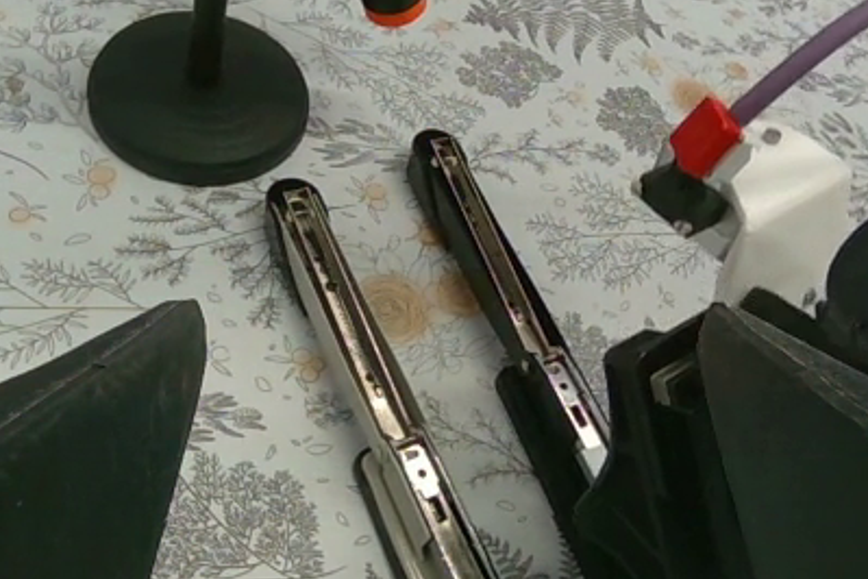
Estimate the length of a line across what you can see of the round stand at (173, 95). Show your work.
Actual span ≈ 11.0 cm
Edges: (90, 81), (305, 118)
Apparent span = √((305 − 90)² + (118 − 81)²) = 218 px
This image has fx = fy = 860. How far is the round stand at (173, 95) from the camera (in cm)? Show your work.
Depth = focal length × actual span / apparent span = 860 × 11.0 / 218 = 43.4 cm
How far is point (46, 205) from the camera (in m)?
0.40
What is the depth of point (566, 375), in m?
0.40
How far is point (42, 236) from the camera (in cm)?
39.4
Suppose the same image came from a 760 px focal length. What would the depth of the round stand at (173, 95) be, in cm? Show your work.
Depth = focal length × actual span / apparent span = 760 × 11.0 / 218 = 38.3 cm
